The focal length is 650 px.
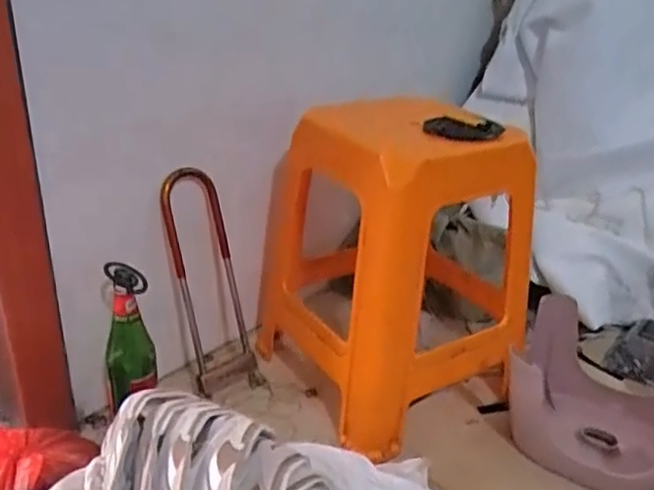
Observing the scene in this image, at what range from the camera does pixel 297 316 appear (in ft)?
3.781

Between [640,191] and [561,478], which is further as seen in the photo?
[640,191]

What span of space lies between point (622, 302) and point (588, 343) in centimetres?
10.9

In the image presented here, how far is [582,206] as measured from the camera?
133.5 cm

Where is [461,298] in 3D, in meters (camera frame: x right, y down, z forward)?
(0.246, 0.098, 1.187)

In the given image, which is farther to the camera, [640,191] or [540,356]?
[640,191]

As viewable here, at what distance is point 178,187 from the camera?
0.939 m

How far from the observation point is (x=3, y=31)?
0.651 m

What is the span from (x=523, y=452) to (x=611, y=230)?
525 mm

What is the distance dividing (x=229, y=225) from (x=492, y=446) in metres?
0.678

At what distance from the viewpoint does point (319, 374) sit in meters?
1.049

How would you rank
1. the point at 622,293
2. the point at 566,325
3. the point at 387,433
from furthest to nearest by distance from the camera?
1. the point at 622,293
2. the point at 566,325
3. the point at 387,433

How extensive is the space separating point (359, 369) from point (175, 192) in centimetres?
38.6

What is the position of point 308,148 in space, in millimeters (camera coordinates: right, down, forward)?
(-30, -162, 1084)

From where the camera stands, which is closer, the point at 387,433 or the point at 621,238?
the point at 387,433

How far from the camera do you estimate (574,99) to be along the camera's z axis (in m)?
1.402

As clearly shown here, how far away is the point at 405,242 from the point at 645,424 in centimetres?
48.5

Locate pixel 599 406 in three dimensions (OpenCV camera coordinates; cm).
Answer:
(43.3, 25.8, 103.3)

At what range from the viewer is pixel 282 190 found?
1.156 m

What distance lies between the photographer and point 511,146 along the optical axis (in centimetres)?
94.8

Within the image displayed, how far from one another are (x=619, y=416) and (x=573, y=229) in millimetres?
415

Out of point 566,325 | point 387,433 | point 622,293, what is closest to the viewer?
point 387,433

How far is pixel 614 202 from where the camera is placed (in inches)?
52.70
